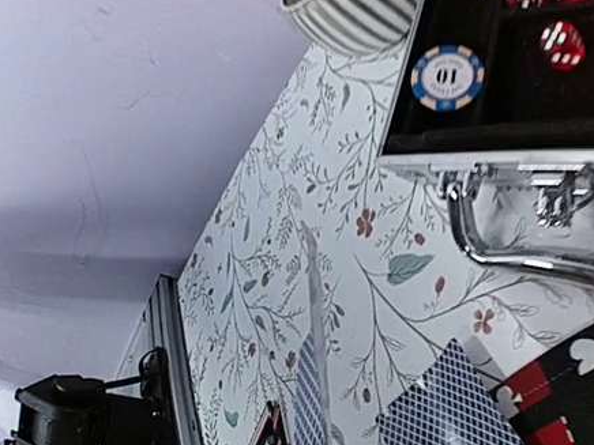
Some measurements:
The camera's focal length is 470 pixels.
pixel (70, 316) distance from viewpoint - 61.8 cm.
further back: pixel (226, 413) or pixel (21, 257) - Pixel (21, 257).
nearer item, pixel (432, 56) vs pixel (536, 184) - Pixel (536, 184).
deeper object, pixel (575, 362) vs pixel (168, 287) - Pixel (168, 287).
